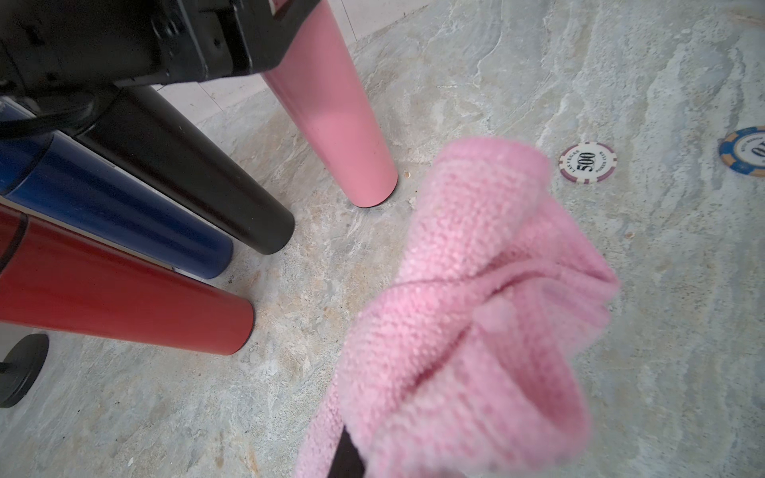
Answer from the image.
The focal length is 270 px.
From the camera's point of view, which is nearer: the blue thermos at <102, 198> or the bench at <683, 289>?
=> the bench
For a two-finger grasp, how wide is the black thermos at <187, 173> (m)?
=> approx. 0.063 m
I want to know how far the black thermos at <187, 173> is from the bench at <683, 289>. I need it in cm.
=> approx. 39.3 cm
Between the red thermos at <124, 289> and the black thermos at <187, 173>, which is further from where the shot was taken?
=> the black thermos
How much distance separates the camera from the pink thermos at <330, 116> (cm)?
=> approx. 21.3 cm
